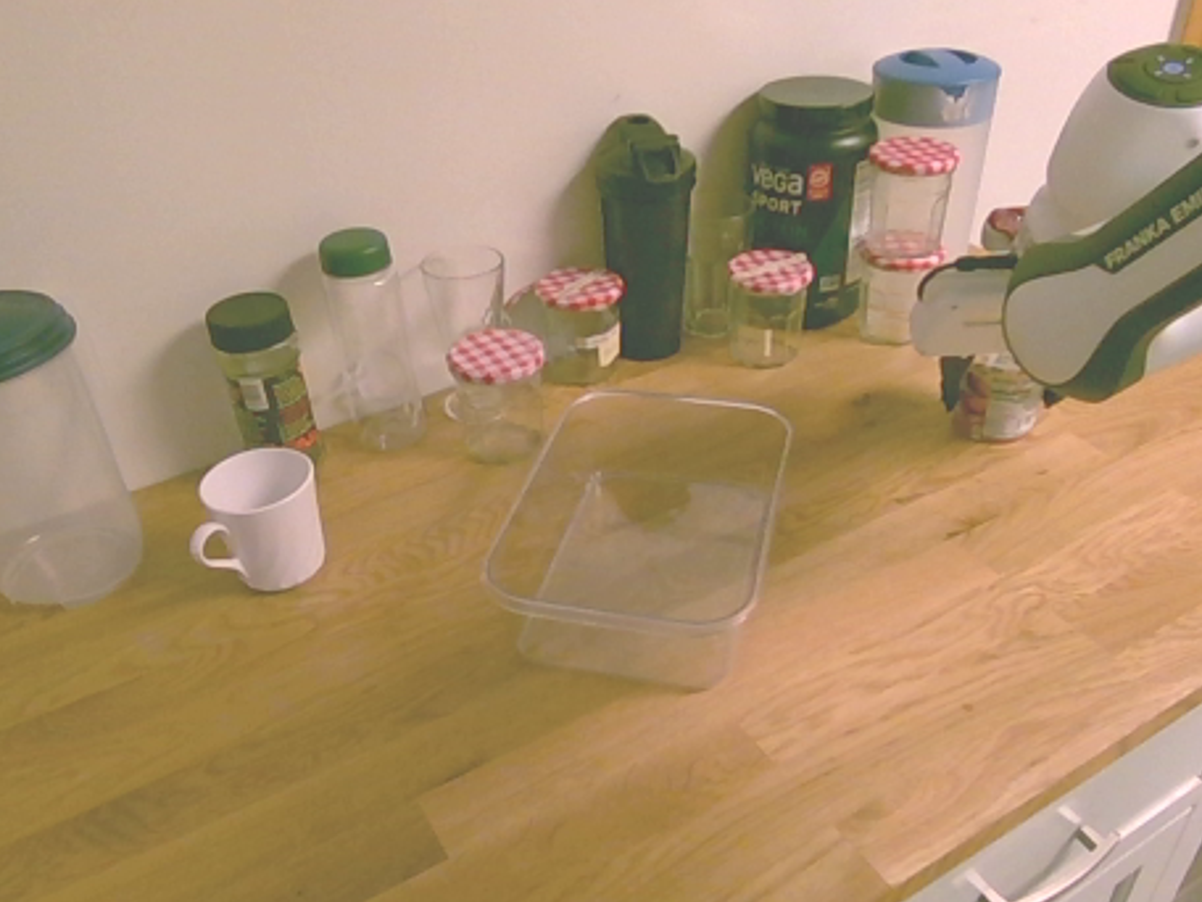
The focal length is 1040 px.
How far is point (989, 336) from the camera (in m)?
0.793
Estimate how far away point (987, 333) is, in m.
0.790
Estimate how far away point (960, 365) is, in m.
0.838
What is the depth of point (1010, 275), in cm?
74.7
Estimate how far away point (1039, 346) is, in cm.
60.6
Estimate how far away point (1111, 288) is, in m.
0.555
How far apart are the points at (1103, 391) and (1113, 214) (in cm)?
12.9
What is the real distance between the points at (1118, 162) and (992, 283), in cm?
14.4
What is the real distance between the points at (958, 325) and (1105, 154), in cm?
18.0
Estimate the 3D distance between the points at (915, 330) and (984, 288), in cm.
6.1
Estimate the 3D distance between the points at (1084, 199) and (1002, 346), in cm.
17.0
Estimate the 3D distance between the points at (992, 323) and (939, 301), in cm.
5.1
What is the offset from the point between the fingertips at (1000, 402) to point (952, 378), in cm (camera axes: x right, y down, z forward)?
-5.9, -1.4, -5.2
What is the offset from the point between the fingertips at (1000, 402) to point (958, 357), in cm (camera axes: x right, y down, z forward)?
-6.4, -2.8, -7.7
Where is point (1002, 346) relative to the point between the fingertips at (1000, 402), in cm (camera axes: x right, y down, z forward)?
-3.8, -3.3, -10.1
